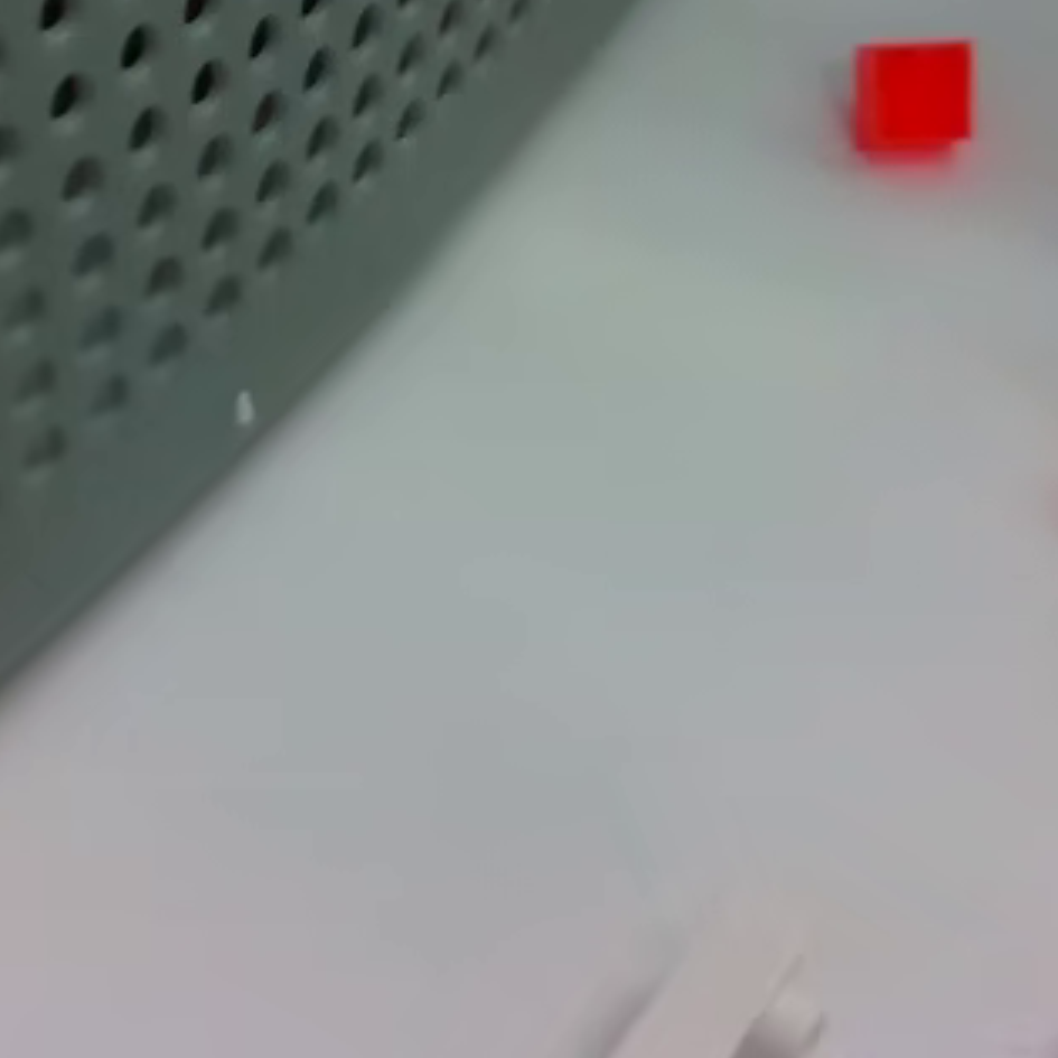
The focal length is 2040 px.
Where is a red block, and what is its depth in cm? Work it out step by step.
Location: (915, 92)
Edges: (851, 104), (975, 104)
Apparent span = 975 - 851 = 124 px
Physical span ≈ 1.8 cm
Depth = focal length × physical span / apparent span = 2040 × 1.8 / 124 = 29.6 cm
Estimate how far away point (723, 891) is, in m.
0.225
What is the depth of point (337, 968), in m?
0.218
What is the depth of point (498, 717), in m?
0.242
